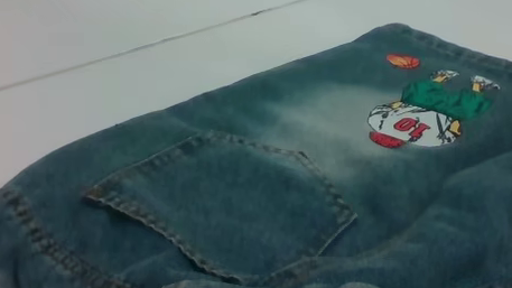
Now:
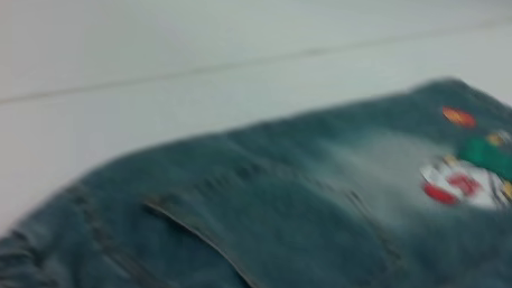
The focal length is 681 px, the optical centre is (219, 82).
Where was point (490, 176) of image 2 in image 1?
[437, 116]
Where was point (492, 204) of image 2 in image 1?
[440, 144]
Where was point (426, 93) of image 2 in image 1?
[370, 41]
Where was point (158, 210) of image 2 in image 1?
[98, 199]
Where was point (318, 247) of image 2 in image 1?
[267, 213]
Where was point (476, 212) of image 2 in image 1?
[425, 154]
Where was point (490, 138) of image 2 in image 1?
[435, 78]
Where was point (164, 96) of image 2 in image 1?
[102, 81]
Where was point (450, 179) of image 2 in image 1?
[398, 125]
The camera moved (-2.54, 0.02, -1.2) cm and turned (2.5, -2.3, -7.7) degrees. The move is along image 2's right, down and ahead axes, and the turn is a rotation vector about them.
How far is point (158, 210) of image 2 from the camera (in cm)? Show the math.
Match in image 1: (98, 199)
Lens distortion: small
With the camera's turn undone = (98, 199) rotated by (-2.5, 2.3, 7.7) degrees = (109, 213)
Disparity in x = 109 − 158 = -49 px
Pixels from centre = 109 − 219 = -110 px
Depth = (focal length × move right − pixels from centre × move ahead) ÷ disparity = (681 × (-2.54) − (-110) × (-1.2)) ÷ (-49) = (-1729.74 − 132) ÷ (-49) = -1861.74 ÷ (-49) = 38.0 cm
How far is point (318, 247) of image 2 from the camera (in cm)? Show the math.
Match in image 1: (267, 213)
Lens distortion: small
With the camera's turn undone = (267, 213) rotated by (-2.5, 2.3, 7.7) degrees = (275, 252)
Disparity in x = 275 − 318 = -43 px
Pixels from centre = 275 − 219 = 56 px
Depth = (focal length × move right − pixels from centre × move ahead) ÷ disparity = (681 × (-2.54) − 56 × (-1.2)) ÷ (-43) = (-1729.74 − (-67.2)) ÷ (-43) = -1662.54 ÷ (-43) = 38.7 cm
